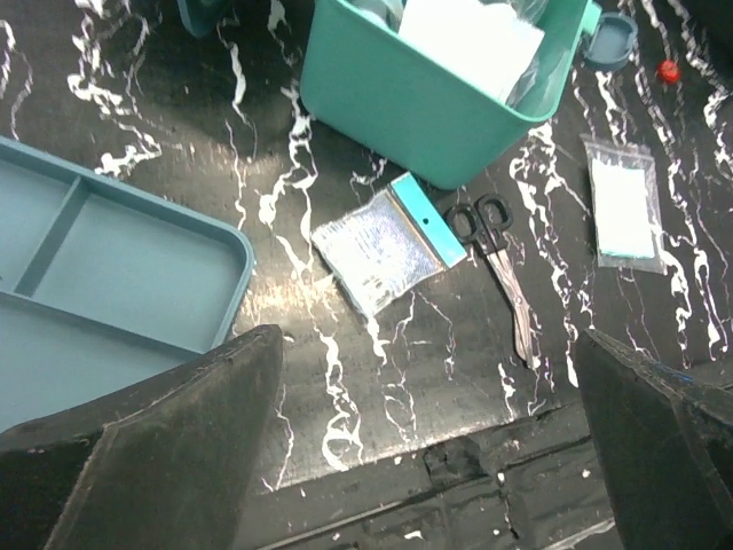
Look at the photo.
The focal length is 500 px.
1. find the forward offset of the darker teal divided plastic tray located at [104, 274] from the fingertips along the gripper's pointing direction
110 mm
2. How far should the end effector advance along its axis to be level with the teal-green rounded plastic box located at [377, 91]?
210 mm
3. is the teal-green rounded plastic box located at [377, 91] more right than the gripper fingers
no
4. What lateral correction lines the TCP up with the darker teal divided plastic tray located at [104, 274]?
left: 197 mm
